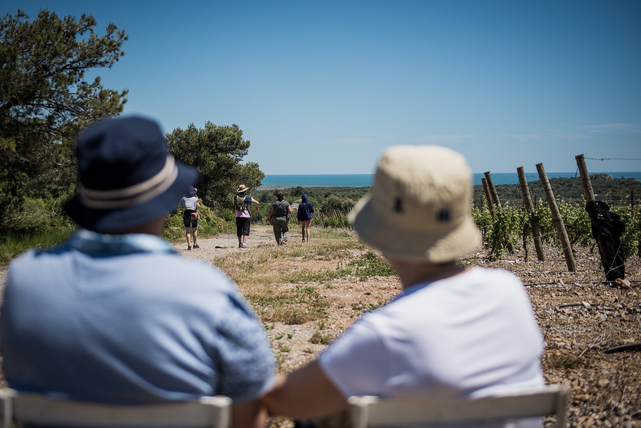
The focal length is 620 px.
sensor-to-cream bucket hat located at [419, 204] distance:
1.41 metres
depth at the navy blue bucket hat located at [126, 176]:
1.39 metres
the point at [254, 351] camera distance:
1.40 metres
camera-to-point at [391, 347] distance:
1.37 metres
